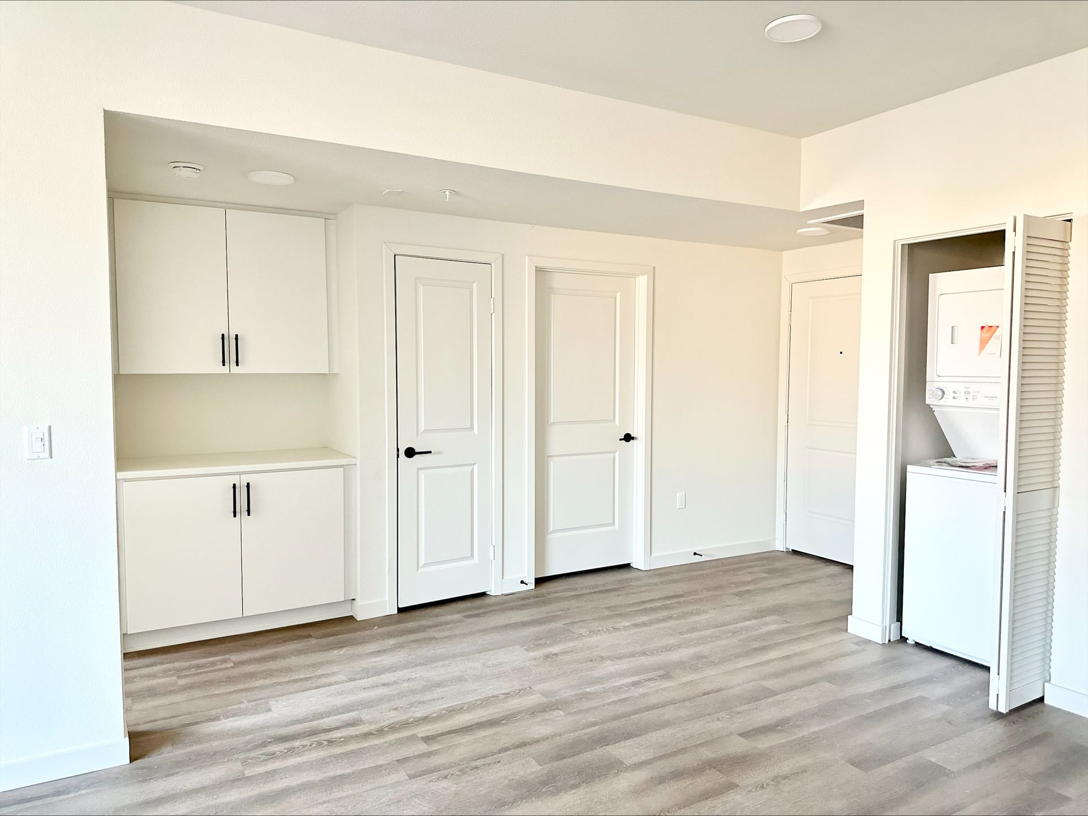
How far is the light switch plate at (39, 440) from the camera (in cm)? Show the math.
Edges: (38, 425), (38, 459)
Physical size ~ 11.2 cm
Size in the image = 459 - 425 = 34 px
Focal length ~ 730 px
Depth = focal length * physical size / size in the image = 730 * 11.2 / 34 = 240.5 cm
